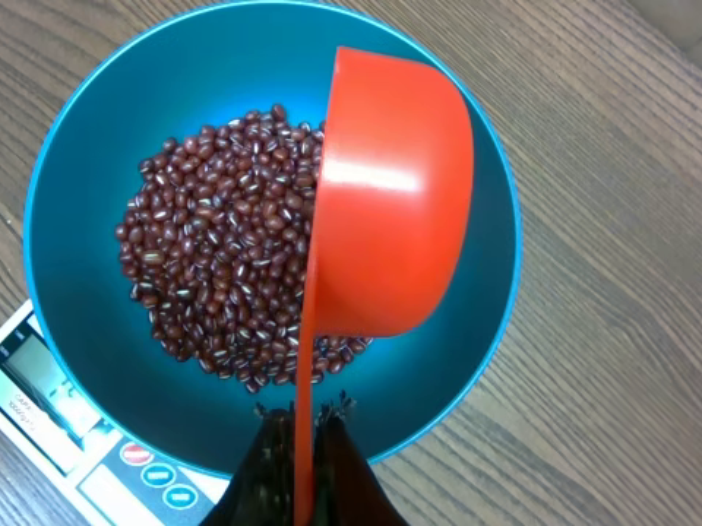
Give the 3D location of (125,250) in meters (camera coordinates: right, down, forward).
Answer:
(-0.094, -0.005, 0.191)

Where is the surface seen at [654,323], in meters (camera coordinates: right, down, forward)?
(0.175, 0.035, 0.286)

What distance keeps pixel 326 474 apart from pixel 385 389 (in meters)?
0.126

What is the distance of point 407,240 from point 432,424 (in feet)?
0.253

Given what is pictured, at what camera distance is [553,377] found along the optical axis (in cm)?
27.2

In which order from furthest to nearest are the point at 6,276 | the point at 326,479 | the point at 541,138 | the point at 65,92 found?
the point at 541,138
the point at 65,92
the point at 6,276
the point at 326,479

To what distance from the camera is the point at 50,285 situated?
0.149 meters

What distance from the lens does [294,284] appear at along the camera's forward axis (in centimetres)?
20.1

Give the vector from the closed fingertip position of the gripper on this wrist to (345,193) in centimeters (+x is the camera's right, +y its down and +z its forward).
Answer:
(0.6, -4.9, 0.4)

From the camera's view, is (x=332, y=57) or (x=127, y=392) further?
(x=332, y=57)

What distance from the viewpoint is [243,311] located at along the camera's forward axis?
0.196 meters

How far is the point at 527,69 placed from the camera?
30.2cm

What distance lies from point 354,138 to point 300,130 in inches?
4.88

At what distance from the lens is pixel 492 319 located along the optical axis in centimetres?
16.6

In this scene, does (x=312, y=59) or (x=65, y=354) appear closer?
(x=65, y=354)

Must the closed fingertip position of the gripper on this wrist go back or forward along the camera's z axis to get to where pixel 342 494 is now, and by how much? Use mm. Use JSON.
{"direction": "back", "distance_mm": 34}

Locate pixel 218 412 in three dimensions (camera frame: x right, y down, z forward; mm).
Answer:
(-52, 59, 184)

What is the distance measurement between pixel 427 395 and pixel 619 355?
0.167 metres

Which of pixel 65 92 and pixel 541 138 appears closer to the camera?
pixel 65 92

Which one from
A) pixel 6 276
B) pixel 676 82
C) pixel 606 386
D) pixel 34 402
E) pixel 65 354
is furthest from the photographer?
pixel 676 82

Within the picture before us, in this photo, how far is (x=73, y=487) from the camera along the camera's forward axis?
0.693 ft

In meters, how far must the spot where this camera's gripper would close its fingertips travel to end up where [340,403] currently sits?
0.105

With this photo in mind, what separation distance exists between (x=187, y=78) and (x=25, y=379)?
0.527 ft

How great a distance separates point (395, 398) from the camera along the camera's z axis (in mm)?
181

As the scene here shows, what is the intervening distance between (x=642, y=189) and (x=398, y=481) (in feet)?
0.740

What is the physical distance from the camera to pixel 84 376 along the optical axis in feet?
0.470

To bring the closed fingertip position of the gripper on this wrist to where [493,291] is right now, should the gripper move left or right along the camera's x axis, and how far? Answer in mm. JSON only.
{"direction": "right", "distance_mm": 57}
